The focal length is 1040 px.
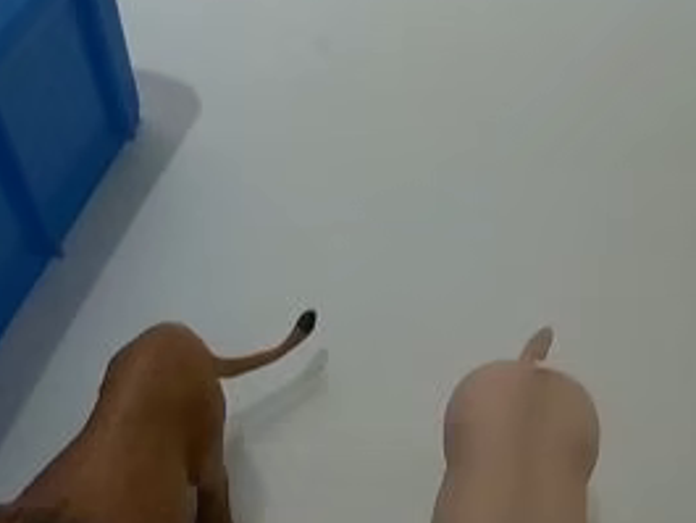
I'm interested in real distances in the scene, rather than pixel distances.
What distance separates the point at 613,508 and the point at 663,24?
0.588 feet

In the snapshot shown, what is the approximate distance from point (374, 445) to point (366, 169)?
0.302ft

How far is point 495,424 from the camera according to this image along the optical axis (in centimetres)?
18.5

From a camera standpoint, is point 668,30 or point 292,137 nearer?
point 292,137

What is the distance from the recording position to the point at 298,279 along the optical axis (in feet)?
0.897

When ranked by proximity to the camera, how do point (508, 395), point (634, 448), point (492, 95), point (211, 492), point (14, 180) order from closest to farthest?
point (508, 395) < point (211, 492) < point (634, 448) < point (14, 180) < point (492, 95)

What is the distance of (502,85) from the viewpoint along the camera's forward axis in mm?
319

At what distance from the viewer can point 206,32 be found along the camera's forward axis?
0.343 meters

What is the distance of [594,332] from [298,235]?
0.275 feet

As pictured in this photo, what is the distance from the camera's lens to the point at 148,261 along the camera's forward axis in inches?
11.01

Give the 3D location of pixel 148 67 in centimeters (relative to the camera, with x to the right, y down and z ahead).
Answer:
(-6.0, -6.0, 33.2)

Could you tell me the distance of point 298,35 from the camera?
340 mm

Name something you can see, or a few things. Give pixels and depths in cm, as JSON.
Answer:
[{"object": "pale pink pig doll", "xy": [521, 440], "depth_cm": 18.2}]

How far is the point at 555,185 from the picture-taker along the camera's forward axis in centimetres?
29.1

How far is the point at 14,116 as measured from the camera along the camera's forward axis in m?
0.247

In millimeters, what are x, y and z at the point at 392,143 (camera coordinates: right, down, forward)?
(14, -34, 306)

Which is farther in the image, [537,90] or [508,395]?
[537,90]

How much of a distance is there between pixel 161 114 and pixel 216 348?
8.9cm
